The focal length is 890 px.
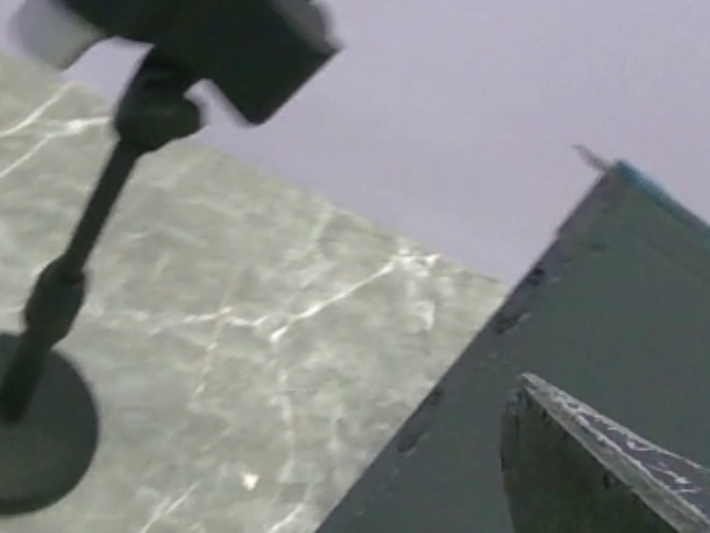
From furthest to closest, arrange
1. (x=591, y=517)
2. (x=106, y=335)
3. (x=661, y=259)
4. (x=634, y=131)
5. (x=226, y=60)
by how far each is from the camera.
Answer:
(x=634, y=131)
(x=106, y=335)
(x=661, y=259)
(x=226, y=60)
(x=591, y=517)

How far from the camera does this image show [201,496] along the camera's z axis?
52.7 centimetres

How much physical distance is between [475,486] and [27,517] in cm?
23.9

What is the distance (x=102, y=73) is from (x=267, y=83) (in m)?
0.425

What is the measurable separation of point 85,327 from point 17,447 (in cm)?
10.4

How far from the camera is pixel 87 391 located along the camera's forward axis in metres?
0.517

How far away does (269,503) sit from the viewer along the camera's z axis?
54.8cm

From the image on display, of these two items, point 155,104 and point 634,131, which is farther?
point 634,131

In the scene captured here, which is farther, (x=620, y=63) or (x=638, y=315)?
(x=620, y=63)

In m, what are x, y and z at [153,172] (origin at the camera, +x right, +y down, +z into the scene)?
(-0.153, -0.071, 0.663)

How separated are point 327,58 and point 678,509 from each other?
0.723ft

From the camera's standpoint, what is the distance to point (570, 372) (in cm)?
41.7

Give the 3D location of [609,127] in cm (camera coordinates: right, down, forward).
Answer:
(18.7, -10.3, 67.8)

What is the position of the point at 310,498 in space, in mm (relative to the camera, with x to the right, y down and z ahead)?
(-29, 148, 564)

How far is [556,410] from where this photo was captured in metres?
0.126

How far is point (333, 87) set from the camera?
67.4cm

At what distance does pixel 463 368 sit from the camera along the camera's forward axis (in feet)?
1.448

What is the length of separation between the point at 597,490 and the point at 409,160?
2.029 feet

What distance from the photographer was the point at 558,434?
0.123 meters

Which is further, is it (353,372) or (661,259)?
(353,372)

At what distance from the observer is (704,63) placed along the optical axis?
637 mm

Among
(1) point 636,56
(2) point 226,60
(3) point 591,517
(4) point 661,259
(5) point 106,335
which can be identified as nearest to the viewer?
(3) point 591,517

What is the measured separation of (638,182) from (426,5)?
28.2 cm
